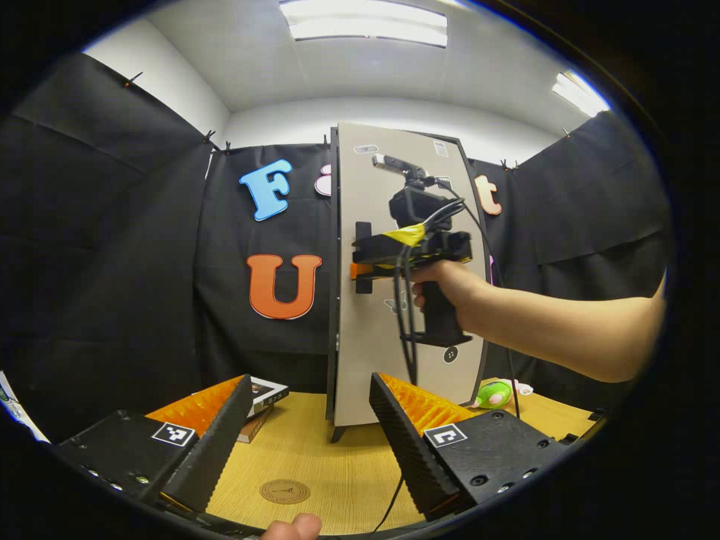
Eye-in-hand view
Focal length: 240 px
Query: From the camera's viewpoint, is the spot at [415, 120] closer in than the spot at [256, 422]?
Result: no
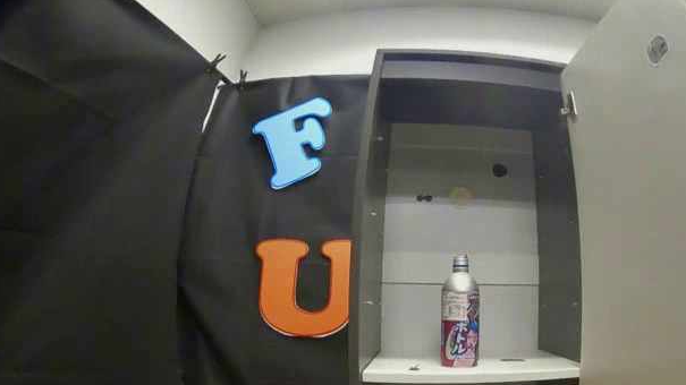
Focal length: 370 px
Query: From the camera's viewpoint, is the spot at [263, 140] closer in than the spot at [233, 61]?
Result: yes
